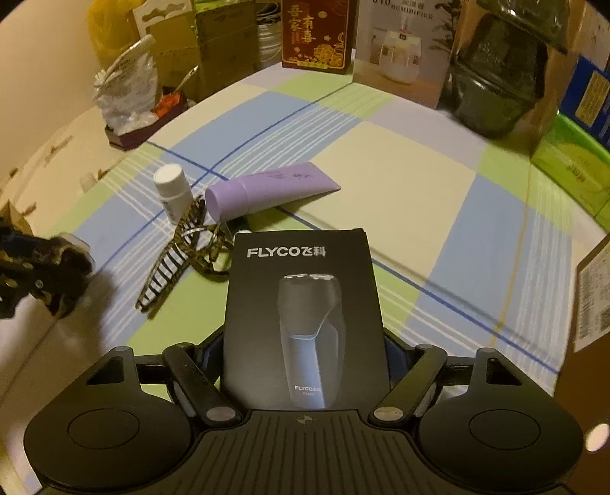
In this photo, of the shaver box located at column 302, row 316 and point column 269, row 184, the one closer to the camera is the shaver box located at column 302, row 316.
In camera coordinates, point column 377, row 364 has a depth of 4.3 in.
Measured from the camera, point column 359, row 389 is 4.1 in away.
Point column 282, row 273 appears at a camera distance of 5.2 in.
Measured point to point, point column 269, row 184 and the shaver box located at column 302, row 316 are 4.6 in apart.
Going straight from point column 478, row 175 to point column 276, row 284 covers 10.3 in.
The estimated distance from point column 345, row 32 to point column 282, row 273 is 15.3 in.
